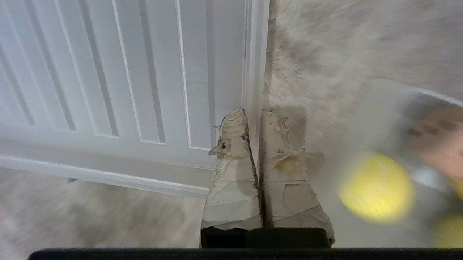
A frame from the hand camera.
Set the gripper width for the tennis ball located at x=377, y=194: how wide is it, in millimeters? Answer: 59 millimeters
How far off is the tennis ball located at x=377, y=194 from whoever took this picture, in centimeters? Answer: 19.8 centimeters
